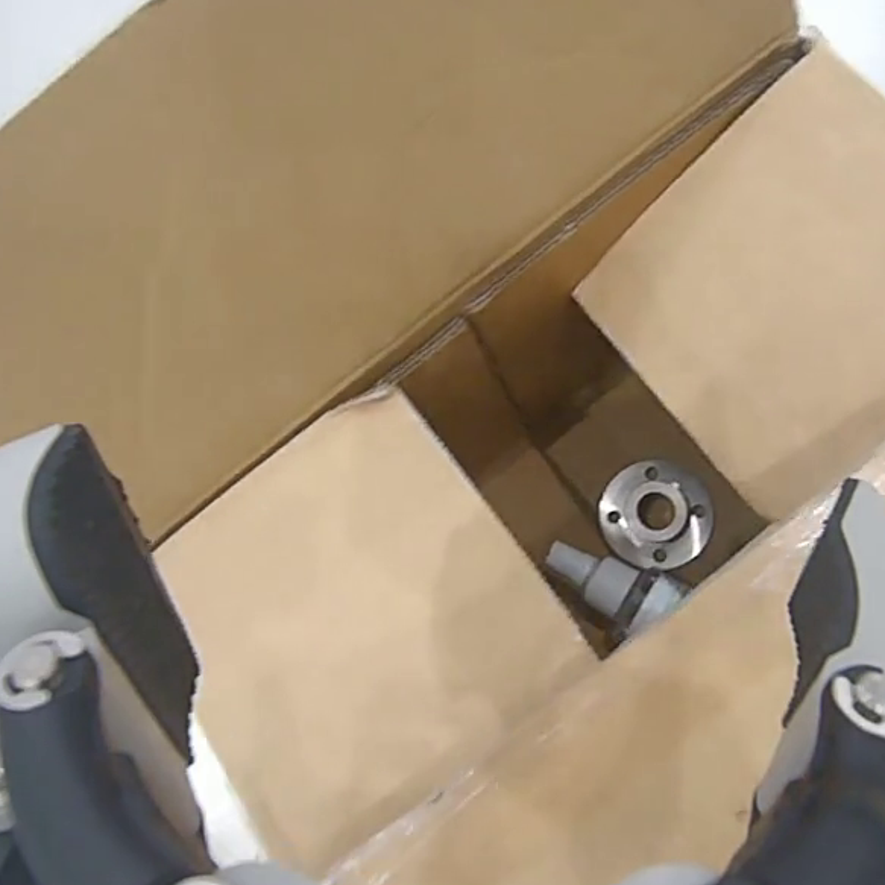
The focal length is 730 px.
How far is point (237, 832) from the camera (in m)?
0.387
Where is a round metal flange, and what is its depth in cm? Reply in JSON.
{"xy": [656, 510], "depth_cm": 37.4}
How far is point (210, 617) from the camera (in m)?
0.249
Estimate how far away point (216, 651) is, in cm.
24.6
